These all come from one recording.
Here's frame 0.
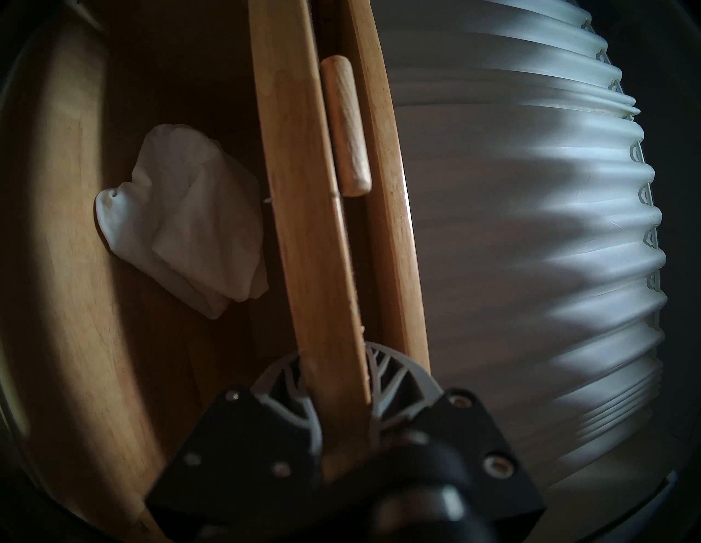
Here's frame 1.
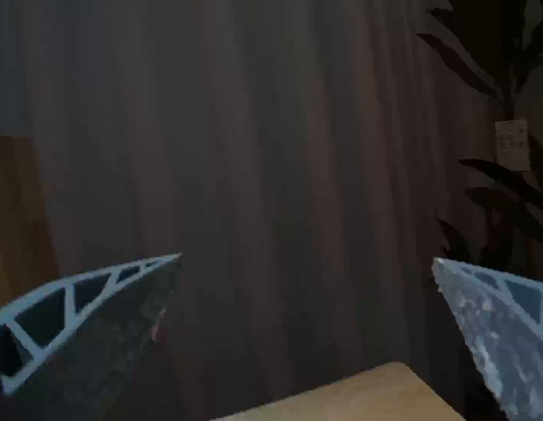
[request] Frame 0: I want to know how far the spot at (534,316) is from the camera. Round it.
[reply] approximately 106 centimetres
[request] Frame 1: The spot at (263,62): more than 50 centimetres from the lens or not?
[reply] yes
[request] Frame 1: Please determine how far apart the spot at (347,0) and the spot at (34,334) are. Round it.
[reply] approximately 111 centimetres
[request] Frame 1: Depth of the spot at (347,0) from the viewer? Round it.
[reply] approximately 96 centimetres
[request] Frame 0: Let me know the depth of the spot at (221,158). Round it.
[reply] approximately 23 centimetres
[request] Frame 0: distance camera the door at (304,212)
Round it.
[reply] approximately 8 centimetres
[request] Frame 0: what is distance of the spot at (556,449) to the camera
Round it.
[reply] approximately 106 centimetres
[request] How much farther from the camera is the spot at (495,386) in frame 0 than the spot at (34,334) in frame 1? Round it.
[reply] 94 centimetres
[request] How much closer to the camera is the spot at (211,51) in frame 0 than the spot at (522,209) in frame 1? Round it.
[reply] 57 centimetres
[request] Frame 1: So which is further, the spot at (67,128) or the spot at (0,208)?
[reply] the spot at (67,128)
